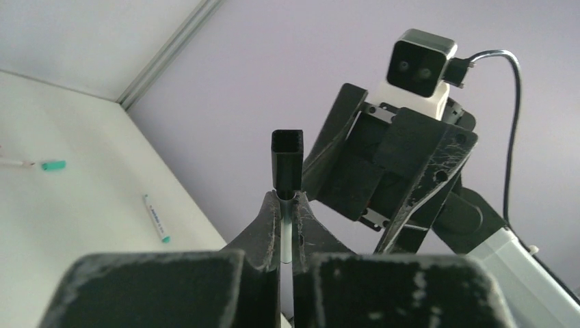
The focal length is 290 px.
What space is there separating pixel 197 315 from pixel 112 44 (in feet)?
2.622

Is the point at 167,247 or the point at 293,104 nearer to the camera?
the point at 167,247

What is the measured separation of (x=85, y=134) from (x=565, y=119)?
0.947 metres

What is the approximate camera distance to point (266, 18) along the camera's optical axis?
73.1 cm

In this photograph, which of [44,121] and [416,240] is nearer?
[416,240]

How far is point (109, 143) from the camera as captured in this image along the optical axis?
2.006 feet

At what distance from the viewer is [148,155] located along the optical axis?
69.8 cm

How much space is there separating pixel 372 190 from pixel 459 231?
0.113m

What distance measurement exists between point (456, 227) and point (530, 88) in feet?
1.653

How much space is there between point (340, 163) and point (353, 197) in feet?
0.098

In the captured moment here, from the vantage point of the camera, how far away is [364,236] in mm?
667

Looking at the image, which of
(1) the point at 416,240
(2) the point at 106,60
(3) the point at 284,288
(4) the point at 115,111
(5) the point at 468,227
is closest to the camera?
(3) the point at 284,288

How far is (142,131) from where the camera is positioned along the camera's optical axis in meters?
0.807

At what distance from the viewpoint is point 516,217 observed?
0.592 m

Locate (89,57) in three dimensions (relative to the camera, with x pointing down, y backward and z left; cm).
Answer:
(-23.8, -64.6, 44.7)

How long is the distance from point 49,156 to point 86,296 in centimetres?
56.8

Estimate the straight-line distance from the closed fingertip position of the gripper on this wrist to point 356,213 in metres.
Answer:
0.105

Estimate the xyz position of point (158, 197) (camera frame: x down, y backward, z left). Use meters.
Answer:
(0.067, -0.608, 0.276)

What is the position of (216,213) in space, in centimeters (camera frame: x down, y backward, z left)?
(12.4, -74.8, 19.1)

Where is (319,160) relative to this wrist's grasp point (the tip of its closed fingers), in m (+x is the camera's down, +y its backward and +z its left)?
(-0.021, -0.056, -0.021)

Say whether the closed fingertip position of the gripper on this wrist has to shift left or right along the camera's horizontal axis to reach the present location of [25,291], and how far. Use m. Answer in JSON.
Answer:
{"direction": "left", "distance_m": 0.282}

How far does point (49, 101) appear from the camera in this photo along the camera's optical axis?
561mm

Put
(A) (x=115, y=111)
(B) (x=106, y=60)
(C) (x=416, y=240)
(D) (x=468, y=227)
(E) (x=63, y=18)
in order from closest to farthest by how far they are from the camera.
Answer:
(C) (x=416, y=240)
(D) (x=468, y=227)
(E) (x=63, y=18)
(B) (x=106, y=60)
(A) (x=115, y=111)

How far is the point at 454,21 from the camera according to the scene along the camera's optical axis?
0.629 meters

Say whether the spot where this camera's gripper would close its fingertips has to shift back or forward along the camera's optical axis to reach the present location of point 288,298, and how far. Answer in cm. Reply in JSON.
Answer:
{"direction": "back", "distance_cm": 7.0}

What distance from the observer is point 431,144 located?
0.220m

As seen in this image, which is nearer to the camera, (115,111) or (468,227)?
(468,227)
